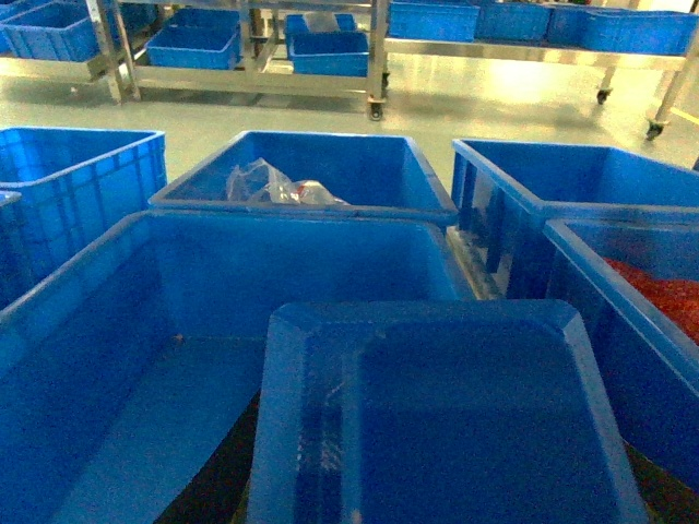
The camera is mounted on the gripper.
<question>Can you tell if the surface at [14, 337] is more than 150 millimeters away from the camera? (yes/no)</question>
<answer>yes</answer>
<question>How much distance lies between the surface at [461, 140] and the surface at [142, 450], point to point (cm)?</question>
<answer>about 78.7 centimeters</answer>
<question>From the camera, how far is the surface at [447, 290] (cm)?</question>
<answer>about 36.4 centimeters</answer>
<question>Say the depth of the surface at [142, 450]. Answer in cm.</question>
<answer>about 38.5 centimeters</answer>
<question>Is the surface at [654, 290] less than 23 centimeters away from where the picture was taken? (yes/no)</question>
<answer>no</answer>
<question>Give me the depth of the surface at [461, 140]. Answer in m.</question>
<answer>about 0.912 meters</answer>
